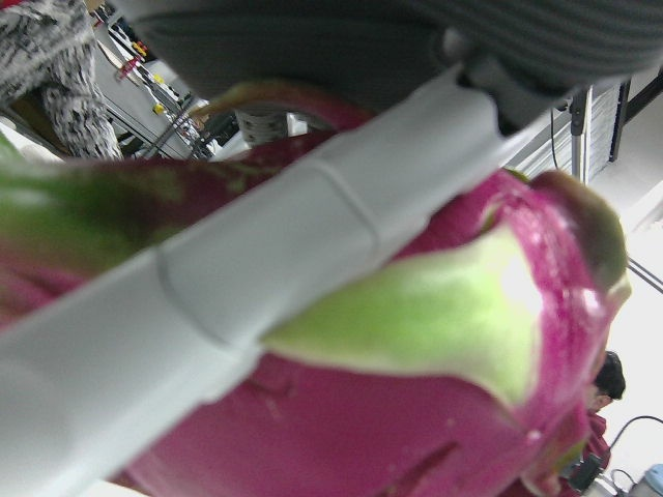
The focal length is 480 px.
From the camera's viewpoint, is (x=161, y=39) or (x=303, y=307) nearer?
(x=303, y=307)

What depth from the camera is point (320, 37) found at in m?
0.08

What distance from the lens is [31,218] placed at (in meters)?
0.07

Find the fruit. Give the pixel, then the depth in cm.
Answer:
[414,414], 7.9 cm

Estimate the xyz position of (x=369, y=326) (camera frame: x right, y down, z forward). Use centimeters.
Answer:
(0.5, 1.2, 6.9)

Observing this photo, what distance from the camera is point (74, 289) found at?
0.08 m

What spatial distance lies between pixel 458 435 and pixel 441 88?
58 mm

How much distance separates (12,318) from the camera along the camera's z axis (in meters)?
0.08

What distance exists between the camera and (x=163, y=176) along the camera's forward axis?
0.267 ft

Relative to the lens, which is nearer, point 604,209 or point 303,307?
point 303,307

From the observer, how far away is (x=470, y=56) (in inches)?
2.90

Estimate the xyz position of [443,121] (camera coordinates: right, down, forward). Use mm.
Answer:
(16, -18, 71)

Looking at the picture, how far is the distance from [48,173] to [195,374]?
0.04 meters

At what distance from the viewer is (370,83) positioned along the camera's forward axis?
0.301ft

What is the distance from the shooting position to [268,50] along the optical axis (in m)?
0.09

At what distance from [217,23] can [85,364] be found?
6.0 centimetres

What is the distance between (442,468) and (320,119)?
6.8cm
